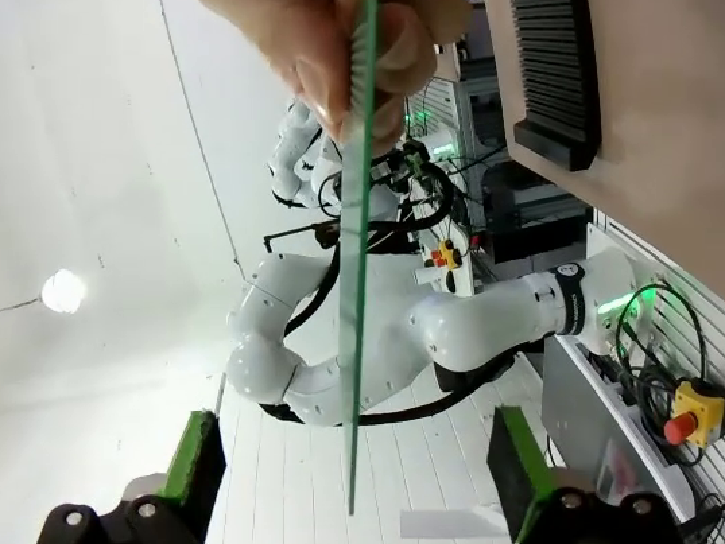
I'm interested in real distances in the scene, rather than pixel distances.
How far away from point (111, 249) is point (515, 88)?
5.13 m

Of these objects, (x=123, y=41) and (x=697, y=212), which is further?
(x=123, y=41)

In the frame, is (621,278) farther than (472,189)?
No

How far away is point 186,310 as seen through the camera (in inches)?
204.07

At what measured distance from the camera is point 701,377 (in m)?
0.59

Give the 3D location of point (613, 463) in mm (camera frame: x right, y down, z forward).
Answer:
(511, 382, 833)

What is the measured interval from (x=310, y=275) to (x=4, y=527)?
384.5cm

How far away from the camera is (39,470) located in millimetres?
3231

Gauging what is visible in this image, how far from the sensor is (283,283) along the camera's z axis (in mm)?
850

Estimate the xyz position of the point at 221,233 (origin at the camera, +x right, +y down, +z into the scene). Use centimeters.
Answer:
(-151.3, -41.8, 505.9)

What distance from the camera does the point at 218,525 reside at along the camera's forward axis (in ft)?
8.77

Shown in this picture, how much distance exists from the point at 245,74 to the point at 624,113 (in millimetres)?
4377

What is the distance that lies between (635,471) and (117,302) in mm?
5599

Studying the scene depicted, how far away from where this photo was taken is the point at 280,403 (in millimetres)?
817

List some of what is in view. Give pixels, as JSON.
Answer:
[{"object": "PCB", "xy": [359, 257]}]

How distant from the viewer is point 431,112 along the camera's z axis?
6.743 ft

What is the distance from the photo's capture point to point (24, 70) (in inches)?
146.72

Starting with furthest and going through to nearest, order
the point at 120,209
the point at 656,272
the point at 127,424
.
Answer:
1. the point at 120,209
2. the point at 127,424
3. the point at 656,272
